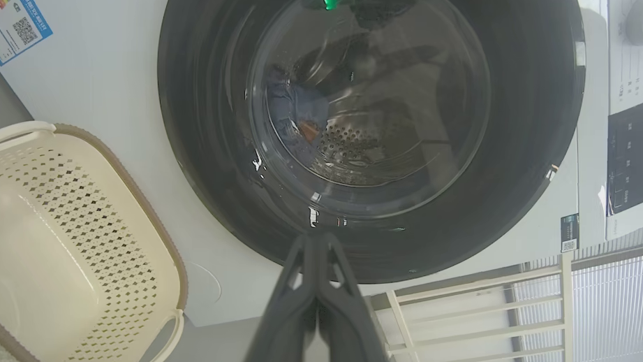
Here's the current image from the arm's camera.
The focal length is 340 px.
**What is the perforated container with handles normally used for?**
Holding or carrying laundry

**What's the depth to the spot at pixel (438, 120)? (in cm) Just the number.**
40.9

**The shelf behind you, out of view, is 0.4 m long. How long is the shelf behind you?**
0.4 m

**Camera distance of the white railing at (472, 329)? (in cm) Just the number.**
128.1

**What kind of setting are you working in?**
You are in an indoor laundry area, in front of a washing machine.

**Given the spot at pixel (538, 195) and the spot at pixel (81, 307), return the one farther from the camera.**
spot at pixel (81, 307)

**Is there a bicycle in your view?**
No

